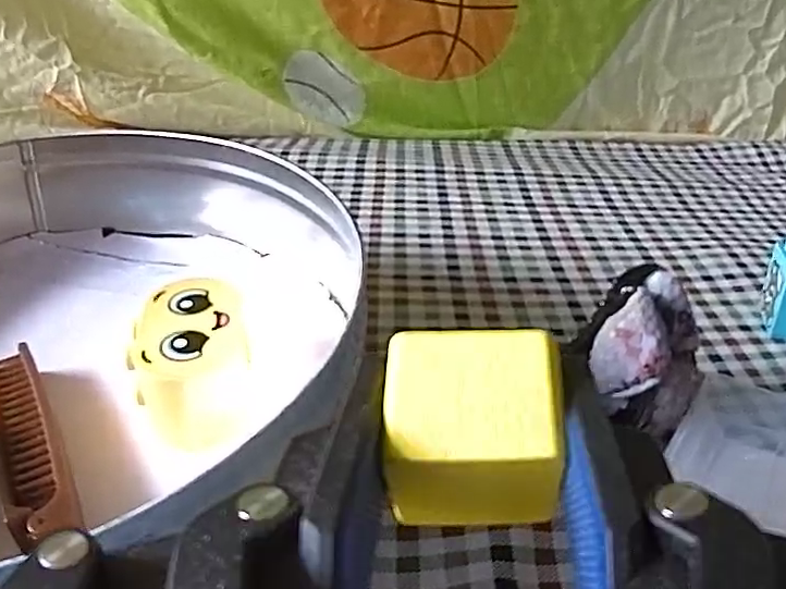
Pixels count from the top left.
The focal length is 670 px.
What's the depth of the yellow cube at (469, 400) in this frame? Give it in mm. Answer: The camera is separated from the yellow cube at (469, 400) by 103 millimetres.
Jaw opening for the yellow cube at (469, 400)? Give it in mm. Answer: The yellow cube at (469, 400) is roughly 28 millimetres across.
